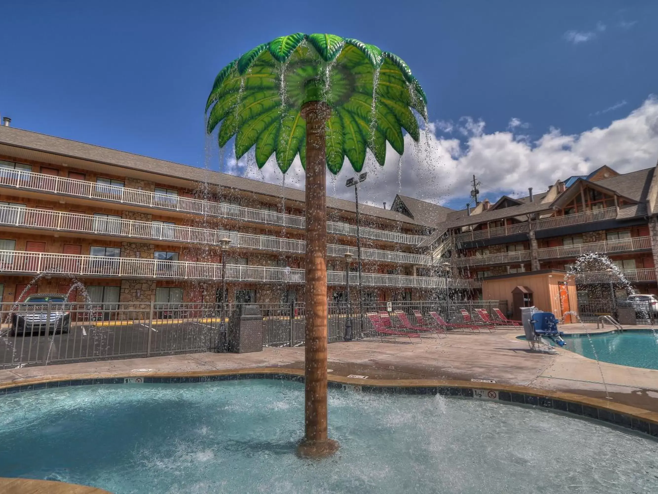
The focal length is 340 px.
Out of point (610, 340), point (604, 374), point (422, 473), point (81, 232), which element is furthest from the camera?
point (81, 232)

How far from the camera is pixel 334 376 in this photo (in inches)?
251

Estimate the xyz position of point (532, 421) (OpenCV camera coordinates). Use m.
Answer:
(2.59, 2.22, 4.49)

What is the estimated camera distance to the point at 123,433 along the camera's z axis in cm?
414

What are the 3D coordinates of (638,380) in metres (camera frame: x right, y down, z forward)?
(5.39, 2.32, 6.21)

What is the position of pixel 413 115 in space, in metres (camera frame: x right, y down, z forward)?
(0.95, -1.48, 3.89)

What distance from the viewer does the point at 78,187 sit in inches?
857

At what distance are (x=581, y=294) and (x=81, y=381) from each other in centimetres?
3689

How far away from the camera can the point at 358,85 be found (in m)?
3.58

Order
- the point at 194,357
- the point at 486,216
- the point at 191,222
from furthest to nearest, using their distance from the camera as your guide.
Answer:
the point at 486,216, the point at 191,222, the point at 194,357

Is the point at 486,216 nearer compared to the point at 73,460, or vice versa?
the point at 73,460

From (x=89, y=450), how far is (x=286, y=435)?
218 cm

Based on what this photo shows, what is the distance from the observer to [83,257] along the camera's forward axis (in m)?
20.9

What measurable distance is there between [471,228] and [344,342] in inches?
1265

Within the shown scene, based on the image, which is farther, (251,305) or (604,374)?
(251,305)

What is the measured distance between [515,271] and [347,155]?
38435mm

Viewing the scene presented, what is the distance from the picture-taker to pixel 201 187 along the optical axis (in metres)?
27.7

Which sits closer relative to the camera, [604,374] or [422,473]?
[422,473]

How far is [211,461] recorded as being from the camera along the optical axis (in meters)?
3.39

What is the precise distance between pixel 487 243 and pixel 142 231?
33556mm

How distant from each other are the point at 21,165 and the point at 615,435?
29910mm

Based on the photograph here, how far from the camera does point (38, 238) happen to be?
21.1 meters

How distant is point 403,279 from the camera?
115 feet
